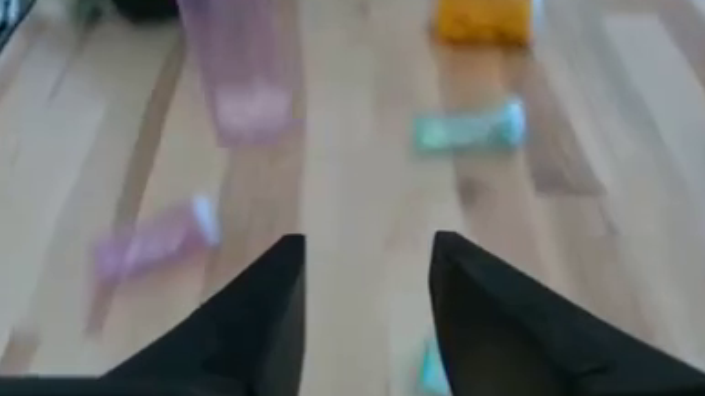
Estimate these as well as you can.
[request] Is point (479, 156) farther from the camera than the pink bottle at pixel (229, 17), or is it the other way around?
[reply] point (479, 156)
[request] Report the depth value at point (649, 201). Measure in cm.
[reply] 33.2 centimeters
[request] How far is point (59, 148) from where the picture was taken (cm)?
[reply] 35.3 centimeters
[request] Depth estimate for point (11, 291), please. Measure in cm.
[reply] 28.8 centimeters
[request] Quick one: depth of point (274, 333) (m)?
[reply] 0.077 meters
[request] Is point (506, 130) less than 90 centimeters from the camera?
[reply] yes
